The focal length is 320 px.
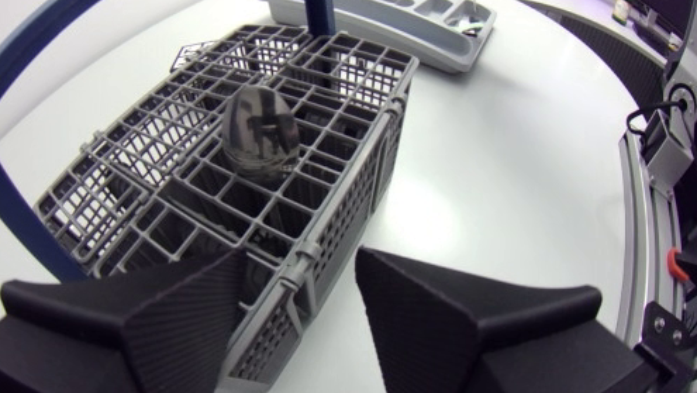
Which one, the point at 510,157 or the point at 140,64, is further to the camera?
the point at 140,64

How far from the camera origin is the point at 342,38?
20.2 cm

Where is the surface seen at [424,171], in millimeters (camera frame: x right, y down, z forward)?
(72, -23, 295)

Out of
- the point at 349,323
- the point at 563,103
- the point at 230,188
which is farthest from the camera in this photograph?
the point at 563,103

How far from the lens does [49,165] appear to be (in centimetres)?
28.0

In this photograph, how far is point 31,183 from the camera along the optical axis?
0.261m

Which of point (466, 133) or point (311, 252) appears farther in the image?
point (466, 133)

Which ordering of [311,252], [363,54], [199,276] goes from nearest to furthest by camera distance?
1. [199,276]
2. [311,252]
3. [363,54]

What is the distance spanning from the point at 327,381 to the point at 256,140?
16.0 centimetres

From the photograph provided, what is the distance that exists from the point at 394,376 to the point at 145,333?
6.5 cm

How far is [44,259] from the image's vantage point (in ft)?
0.287

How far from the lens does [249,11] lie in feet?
1.720

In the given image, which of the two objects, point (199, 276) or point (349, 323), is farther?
point (349, 323)

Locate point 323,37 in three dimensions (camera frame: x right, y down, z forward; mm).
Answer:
(-15, -109, 201)

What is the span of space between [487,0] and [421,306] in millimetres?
823

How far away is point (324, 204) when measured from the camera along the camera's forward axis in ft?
0.445

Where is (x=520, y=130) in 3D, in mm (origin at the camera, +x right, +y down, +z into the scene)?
(209, -74, 339)

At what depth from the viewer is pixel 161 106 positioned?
6.50 inches

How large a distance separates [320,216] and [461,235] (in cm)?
16.5

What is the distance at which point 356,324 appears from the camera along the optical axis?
0.212 meters

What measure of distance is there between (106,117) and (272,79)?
32.3 cm

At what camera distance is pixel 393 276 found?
7.9cm

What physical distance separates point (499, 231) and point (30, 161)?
0.588m
